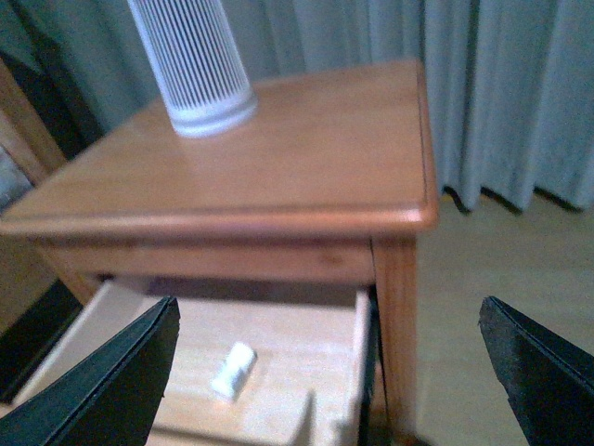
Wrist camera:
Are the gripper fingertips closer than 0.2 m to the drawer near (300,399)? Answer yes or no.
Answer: no
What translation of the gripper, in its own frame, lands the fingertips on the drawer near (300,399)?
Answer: left: 0.005 m; down: 0.276 m; forward: 0.166 m
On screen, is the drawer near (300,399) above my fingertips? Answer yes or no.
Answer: no
